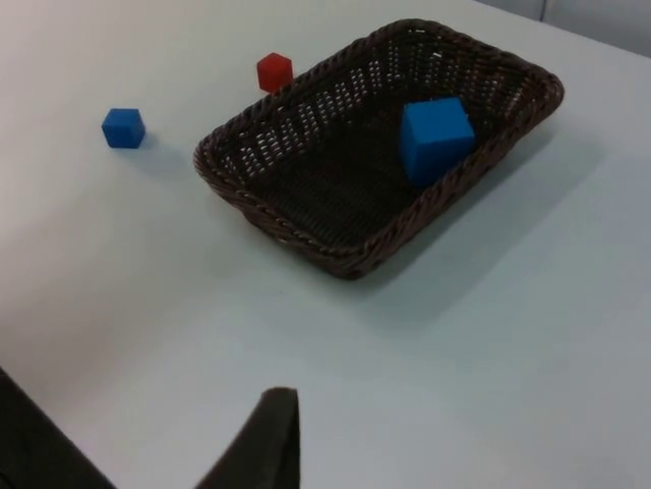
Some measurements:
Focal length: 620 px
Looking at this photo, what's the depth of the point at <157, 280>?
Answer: roughly 51.0cm
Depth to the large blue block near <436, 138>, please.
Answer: roughly 51.0cm
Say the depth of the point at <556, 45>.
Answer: roughly 70.5cm
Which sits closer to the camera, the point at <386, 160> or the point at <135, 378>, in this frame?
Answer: the point at <135, 378>
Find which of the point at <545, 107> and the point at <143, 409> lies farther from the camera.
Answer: the point at <545, 107>
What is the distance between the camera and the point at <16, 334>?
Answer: roughly 48.1cm
